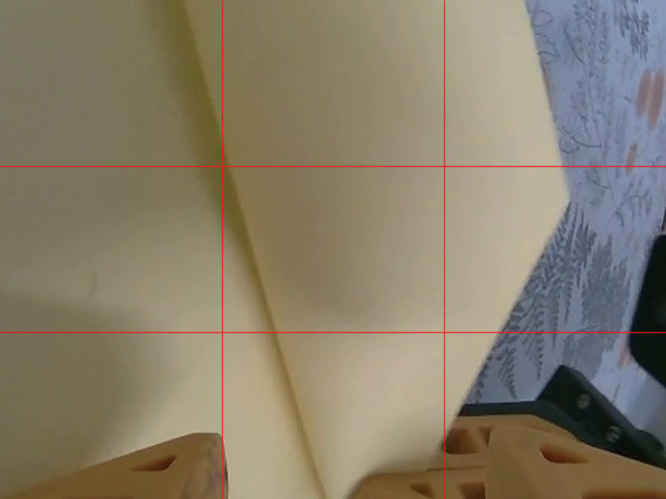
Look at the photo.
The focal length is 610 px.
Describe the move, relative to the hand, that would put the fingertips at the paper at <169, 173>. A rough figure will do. Shift 31 millimetres to the left, 38 millimetres up and 24 millimetres forward.
